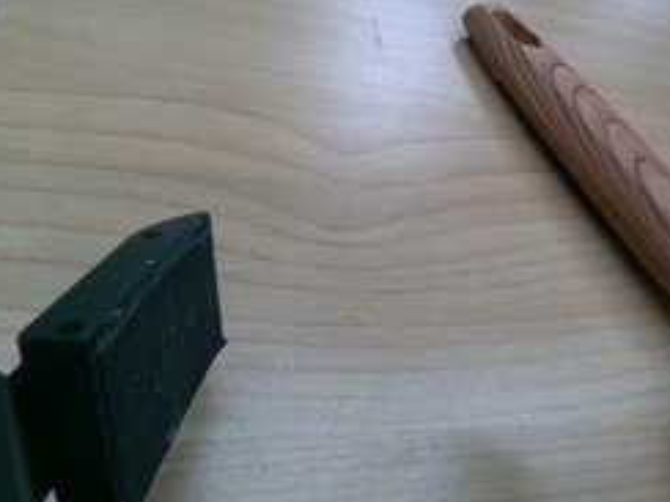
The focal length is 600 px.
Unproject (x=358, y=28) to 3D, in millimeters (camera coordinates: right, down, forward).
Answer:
(8, -70, 185)

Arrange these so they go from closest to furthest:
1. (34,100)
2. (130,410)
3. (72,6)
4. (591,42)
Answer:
1. (130,410)
2. (34,100)
3. (72,6)
4. (591,42)

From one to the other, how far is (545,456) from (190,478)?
67 mm

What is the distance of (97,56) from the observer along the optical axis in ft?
0.517

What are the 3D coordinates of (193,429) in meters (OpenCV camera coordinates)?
(-0.024, 0.031, 0.108)

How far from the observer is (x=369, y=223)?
0.464 feet

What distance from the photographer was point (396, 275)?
13.4cm

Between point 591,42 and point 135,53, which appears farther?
point 591,42

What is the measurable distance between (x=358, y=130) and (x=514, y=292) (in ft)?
0.195

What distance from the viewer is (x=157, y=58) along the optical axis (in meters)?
0.161

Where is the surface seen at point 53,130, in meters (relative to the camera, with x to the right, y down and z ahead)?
(-0.063, -0.028, 0.141)

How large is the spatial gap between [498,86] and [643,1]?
11.0 centimetres

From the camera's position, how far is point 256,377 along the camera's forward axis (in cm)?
11.5

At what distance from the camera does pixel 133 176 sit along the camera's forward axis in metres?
0.137

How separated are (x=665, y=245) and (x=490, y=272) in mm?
42

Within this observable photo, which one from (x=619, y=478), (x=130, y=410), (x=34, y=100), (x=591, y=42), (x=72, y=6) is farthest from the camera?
(x=591, y=42)

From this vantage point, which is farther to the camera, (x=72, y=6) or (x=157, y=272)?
(x=72, y=6)

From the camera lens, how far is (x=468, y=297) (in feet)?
0.439

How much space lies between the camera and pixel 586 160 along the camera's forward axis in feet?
0.498

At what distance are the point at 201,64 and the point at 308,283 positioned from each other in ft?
0.238

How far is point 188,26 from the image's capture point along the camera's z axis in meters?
0.171

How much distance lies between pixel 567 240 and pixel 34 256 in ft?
0.400

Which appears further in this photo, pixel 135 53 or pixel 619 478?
pixel 135 53
